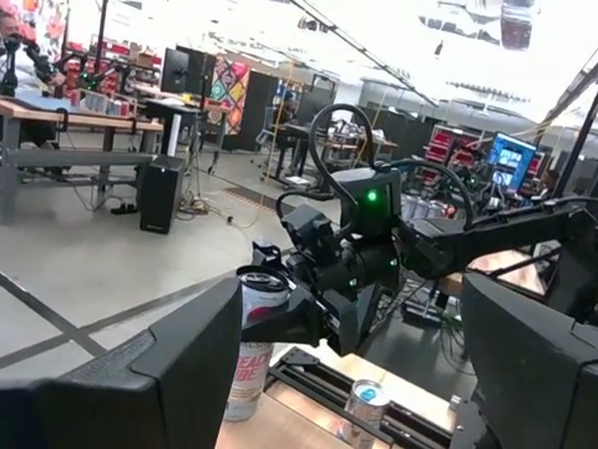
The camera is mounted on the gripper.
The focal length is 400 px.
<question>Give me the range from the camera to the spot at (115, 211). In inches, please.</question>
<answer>142.7 in</answer>
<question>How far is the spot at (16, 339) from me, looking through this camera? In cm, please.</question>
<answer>186.3 cm</answer>
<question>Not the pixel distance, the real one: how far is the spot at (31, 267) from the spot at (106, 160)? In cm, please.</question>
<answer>120.1 cm</answer>
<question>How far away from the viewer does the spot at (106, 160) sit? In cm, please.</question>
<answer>337.7 cm</answer>
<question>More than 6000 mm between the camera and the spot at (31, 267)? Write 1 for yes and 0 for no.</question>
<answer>0</answer>
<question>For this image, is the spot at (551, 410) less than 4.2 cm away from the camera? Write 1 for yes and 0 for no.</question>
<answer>0</answer>
